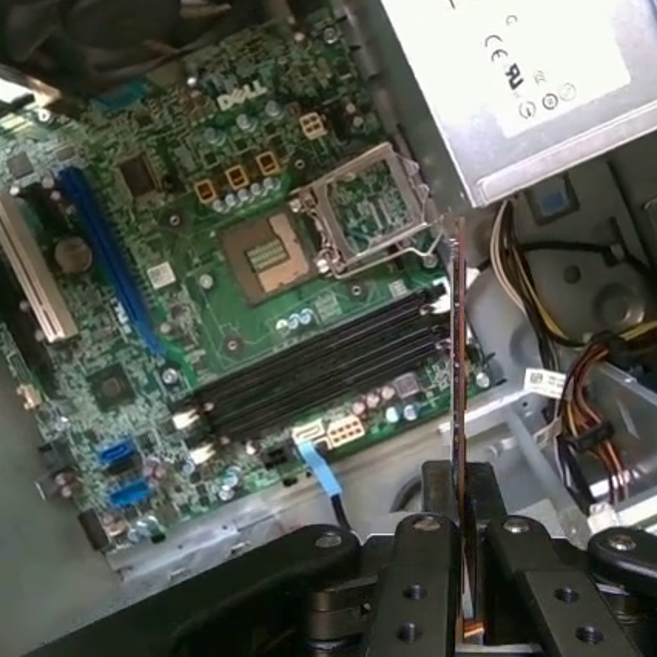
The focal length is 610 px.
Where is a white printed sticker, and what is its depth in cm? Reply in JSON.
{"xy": [546, 383], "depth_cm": 31.4}
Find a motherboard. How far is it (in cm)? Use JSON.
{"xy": [196, 256], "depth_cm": 33.3}
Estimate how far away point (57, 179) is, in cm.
32.4
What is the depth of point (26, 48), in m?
0.220
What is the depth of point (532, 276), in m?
0.343
